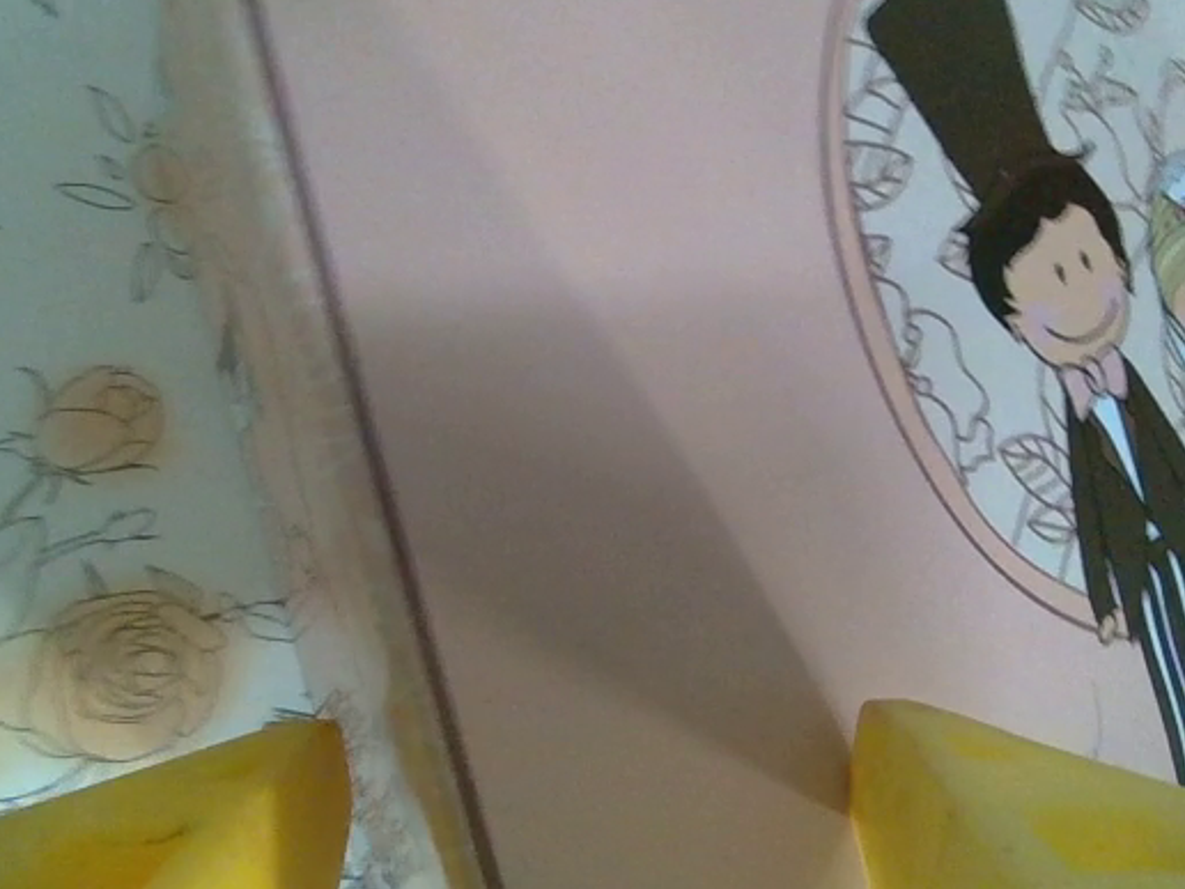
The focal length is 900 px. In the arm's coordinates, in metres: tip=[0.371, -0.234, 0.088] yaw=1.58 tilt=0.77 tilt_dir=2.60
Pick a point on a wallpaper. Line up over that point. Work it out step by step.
Wallpaper: at (118, 550)
Where the gripper would land: (599, 758)
Offset right in the image ≈ -0.048 m
Offset up in the image ≈ 0.025 m
Image right, in the arm's axes = (cos(yaw), sin(yaw)) = (cos(1.58), sin(1.58)) = (-0.009, 1.000)
Image up, in the arm's axes = (-sin(yaw), cos(yaw)) = (-1.000, -0.009)
Move = offset right × image right + offset up × image up = -0.048 × (-0.009, 1.000) + 0.025 × (-1.000, -0.009) = (-0.025, -0.048) m
New position = tip + move = (0.371, -0.234) + (-0.025, -0.048) = (0.346, -0.282) m
Distance to move = √((-0.025)² + (-0.048)²) = 0.054 m
Lined up already (within 0.02 m)? 0.054 ≥ 0.02, so no
